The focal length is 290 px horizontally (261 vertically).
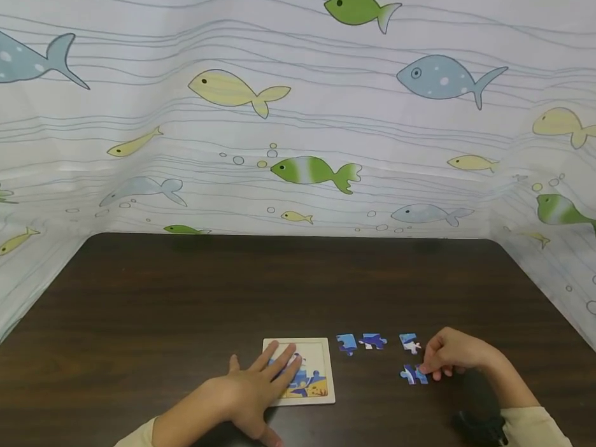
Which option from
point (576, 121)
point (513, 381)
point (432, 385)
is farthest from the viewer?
point (576, 121)

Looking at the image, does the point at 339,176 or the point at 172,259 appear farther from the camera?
the point at 172,259

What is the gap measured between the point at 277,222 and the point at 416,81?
15.43 inches

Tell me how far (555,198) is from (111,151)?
0.791 metres

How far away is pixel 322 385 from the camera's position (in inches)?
17.58

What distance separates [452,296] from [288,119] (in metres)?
0.506

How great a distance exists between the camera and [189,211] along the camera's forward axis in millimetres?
637

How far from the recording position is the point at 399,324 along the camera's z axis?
54.1 cm

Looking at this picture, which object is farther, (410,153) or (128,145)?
(410,153)

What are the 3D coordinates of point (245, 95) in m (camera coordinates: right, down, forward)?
(-0.079, -0.214, 0.446)

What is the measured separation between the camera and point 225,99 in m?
0.451

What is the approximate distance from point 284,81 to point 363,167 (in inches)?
8.65

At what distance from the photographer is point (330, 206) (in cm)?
61.5

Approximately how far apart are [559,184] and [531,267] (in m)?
0.221

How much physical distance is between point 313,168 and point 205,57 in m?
0.261

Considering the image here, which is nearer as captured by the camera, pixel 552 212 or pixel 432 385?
pixel 432 385

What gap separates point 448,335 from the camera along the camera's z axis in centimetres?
45.7

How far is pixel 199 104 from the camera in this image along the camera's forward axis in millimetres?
457

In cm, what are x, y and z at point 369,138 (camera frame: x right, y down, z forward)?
(12.6, -16.6, 51.1)

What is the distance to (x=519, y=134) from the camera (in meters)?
0.488

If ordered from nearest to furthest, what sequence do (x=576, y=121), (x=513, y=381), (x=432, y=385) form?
(x=513, y=381)
(x=432, y=385)
(x=576, y=121)

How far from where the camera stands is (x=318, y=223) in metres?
0.648

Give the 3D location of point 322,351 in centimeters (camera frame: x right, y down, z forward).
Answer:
(4.1, 23.7, 49.4)
